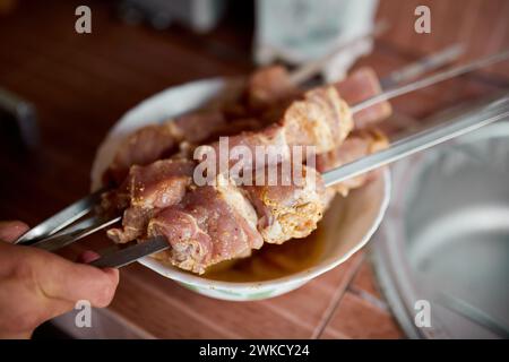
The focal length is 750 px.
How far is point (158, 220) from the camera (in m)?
0.483
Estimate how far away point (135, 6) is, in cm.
87.1
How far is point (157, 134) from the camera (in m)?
0.560
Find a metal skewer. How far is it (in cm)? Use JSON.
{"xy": [330, 55], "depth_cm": 66.2}
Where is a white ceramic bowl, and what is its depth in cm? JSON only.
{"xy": [334, 227], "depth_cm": 57.4}
